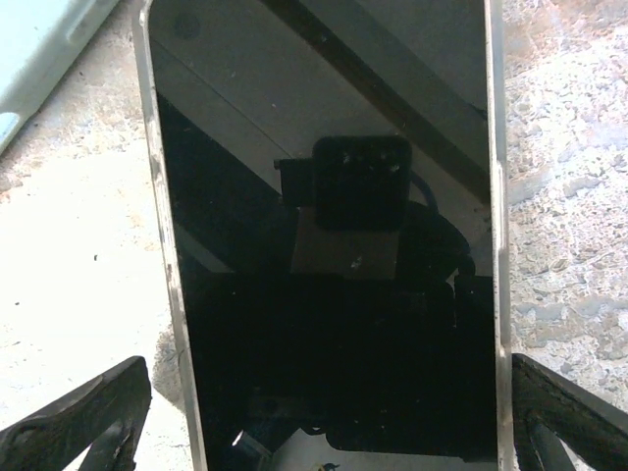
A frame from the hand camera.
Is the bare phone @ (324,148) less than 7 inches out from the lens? yes
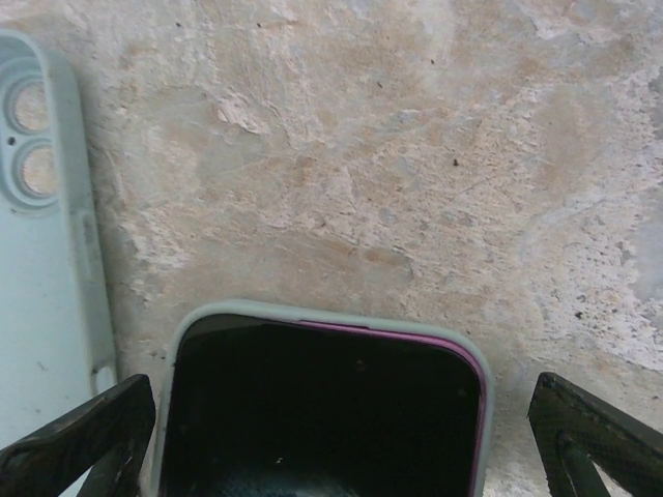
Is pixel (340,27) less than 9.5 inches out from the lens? yes
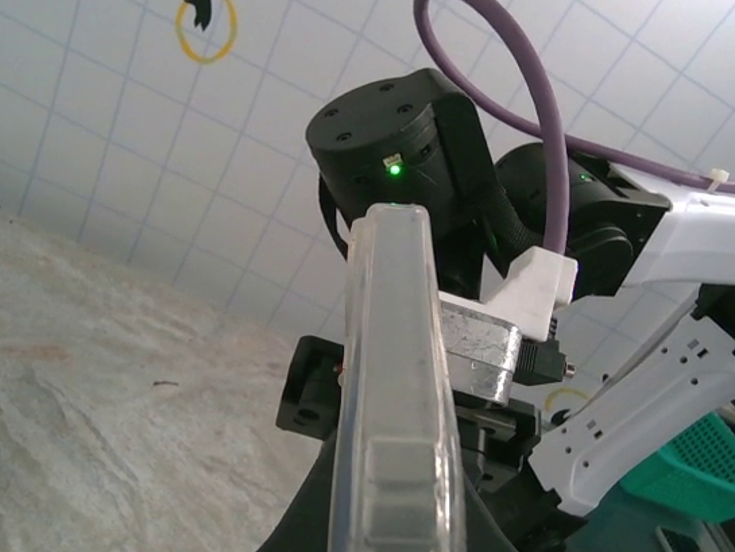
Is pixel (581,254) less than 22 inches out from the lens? yes
